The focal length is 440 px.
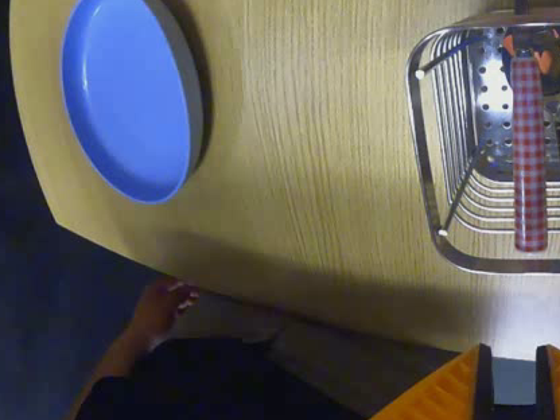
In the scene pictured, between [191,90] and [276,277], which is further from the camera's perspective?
[276,277]

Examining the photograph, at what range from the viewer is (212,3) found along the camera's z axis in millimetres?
283

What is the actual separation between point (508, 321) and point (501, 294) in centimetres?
3.6

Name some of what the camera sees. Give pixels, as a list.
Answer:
- blue plate [127, 92]
- wire cutlery holder [487, 151]

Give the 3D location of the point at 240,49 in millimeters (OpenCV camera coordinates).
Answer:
(-36, -119, 287)

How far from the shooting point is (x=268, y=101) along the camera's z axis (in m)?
0.296

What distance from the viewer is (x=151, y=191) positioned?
429 millimetres

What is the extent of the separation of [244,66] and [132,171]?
0.207m

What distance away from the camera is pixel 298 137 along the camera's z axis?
0.299 metres

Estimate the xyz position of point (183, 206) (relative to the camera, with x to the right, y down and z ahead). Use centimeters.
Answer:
(-9.7, -0.2, 43.1)

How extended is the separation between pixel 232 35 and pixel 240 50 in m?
0.014

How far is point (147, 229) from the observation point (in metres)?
0.510

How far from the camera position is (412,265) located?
31.1 cm

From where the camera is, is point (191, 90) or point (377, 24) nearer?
point (377, 24)

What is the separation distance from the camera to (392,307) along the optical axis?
1.163ft

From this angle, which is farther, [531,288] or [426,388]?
[531,288]

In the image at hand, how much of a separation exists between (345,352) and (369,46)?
0.299 m

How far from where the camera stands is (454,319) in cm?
32.6
